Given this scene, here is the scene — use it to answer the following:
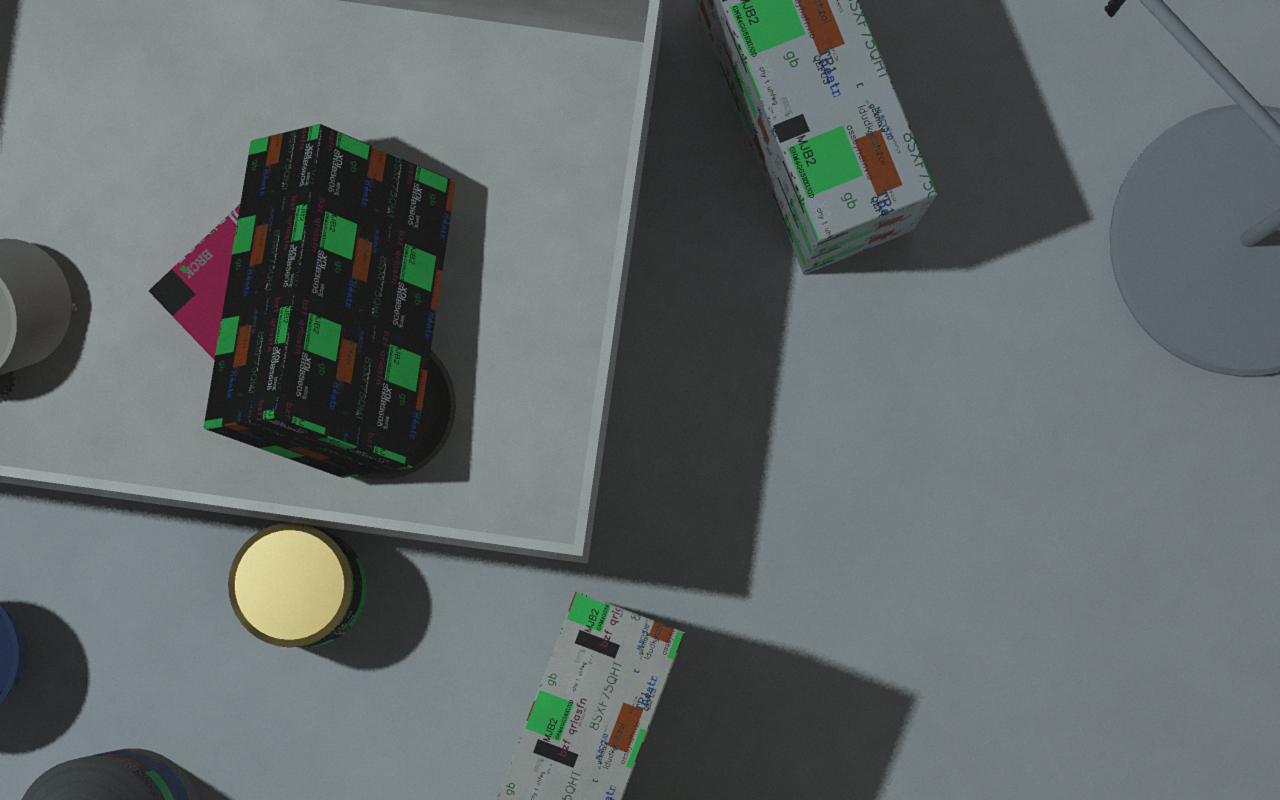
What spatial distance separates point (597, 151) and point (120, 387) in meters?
0.299

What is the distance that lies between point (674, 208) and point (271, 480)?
0.273 metres

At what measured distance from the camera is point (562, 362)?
2.326m

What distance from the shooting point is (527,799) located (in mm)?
2029

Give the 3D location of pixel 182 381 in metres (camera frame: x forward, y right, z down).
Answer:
(2.326, -0.256, -0.010)

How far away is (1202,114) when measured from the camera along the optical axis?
232.5cm

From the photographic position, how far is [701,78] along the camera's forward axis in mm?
2339

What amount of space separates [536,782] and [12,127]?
1.798ft

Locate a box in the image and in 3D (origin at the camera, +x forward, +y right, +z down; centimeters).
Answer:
(330,303), at (221.0, -16.5, -5.1)

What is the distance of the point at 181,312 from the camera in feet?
7.545

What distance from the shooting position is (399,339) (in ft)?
7.355

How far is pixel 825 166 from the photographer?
84.19 inches

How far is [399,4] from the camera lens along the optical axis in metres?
2.321

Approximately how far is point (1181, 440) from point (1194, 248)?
0.354 feet

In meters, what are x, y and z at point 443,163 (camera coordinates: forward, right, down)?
(2.333, -0.110, -0.133)
